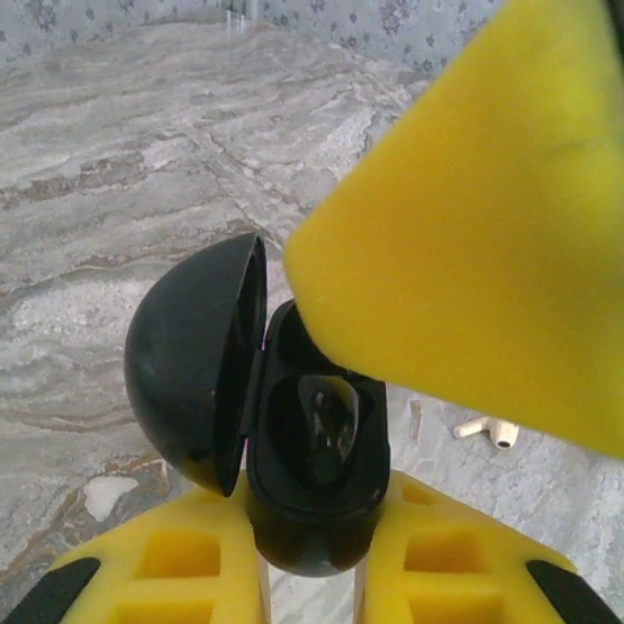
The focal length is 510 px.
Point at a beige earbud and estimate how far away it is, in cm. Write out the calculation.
Location: (501, 438)
Edges: (460, 424), (516, 438)
Size in pixels = sqrt((516 - 460)**2 + (438 - 424)**2) = 58 px
Actual size ~ 2.8 cm
Depth = focal length * actual size / size in pixels = 510 * 2.8 / 58 = 24.6 cm
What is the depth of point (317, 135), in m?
0.48
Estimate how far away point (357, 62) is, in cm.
63.3
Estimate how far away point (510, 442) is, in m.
0.26
